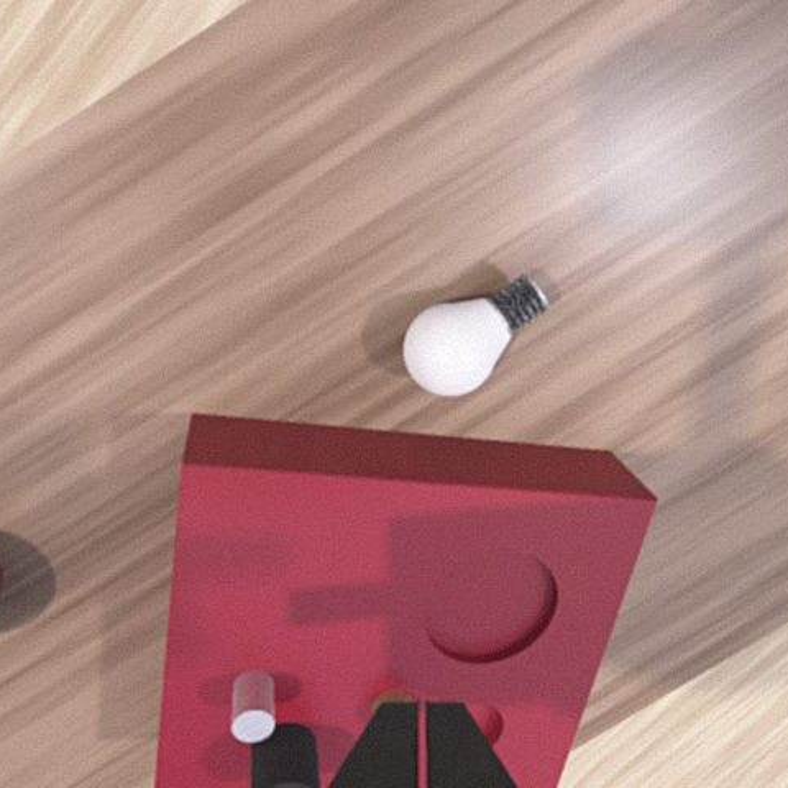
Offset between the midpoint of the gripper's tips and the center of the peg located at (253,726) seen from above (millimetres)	53
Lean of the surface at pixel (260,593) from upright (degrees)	90
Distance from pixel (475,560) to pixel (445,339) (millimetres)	61
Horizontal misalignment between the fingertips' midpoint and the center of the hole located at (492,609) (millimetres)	42
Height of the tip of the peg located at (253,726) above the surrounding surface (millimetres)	13
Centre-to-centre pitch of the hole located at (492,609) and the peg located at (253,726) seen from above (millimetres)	66
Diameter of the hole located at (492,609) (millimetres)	37
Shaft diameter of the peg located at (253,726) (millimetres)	10
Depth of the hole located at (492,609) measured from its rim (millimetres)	4
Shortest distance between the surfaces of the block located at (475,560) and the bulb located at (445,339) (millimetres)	17
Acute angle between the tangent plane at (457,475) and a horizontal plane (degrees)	90
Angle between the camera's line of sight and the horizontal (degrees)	66
